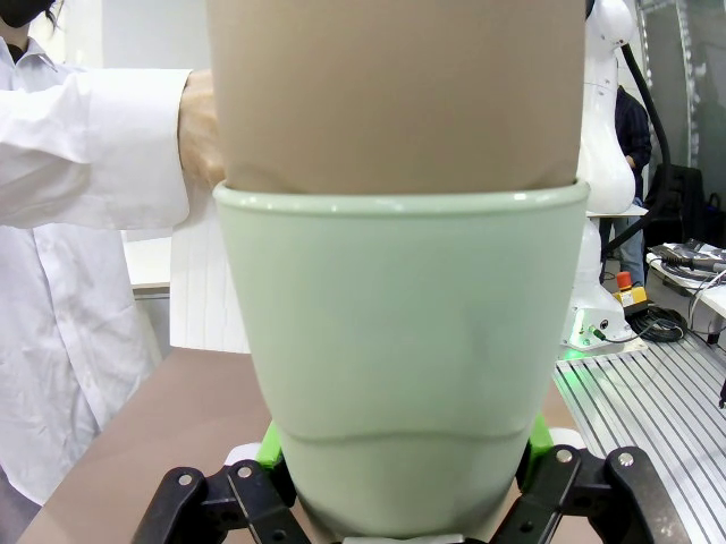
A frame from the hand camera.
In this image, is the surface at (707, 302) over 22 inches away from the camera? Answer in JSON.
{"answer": true}
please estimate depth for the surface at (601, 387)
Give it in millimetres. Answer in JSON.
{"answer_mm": 664}
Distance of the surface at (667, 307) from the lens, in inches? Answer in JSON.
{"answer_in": 34.9}
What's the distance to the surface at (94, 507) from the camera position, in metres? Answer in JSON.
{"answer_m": 0.330}
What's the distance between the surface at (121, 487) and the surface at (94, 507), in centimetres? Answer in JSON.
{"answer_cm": 4.3}
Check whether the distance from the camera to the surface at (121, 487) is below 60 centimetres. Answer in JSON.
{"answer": true}
